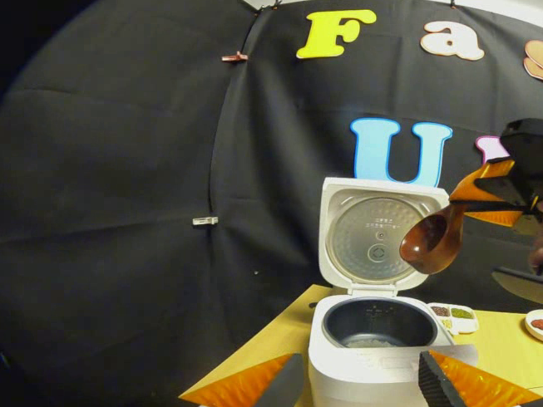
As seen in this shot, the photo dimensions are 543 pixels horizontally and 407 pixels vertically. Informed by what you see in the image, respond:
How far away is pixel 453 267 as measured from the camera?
68.9 cm

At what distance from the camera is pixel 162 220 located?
0.82 metres

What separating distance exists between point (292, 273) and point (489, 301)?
73.2 centimetres

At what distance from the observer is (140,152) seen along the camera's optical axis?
2.383ft

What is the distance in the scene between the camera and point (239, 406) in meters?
0.08

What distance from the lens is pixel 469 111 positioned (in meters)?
0.64

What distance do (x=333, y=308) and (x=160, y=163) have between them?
69.5 centimetres

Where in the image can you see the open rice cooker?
[369, 347]

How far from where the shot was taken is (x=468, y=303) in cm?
65.8

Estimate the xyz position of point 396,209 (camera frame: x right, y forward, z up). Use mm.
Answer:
(222, 438, -10)

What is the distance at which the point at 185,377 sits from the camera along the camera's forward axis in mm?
818

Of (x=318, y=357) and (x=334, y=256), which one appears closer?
(x=318, y=357)

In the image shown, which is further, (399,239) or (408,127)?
(408,127)

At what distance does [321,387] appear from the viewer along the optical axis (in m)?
0.25

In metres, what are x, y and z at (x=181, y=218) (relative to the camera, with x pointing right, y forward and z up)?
(-0.316, 0.889, -0.047)

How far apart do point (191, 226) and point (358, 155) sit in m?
0.63

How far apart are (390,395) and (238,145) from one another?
3.113 ft

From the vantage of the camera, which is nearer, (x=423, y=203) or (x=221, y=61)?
(x=423, y=203)
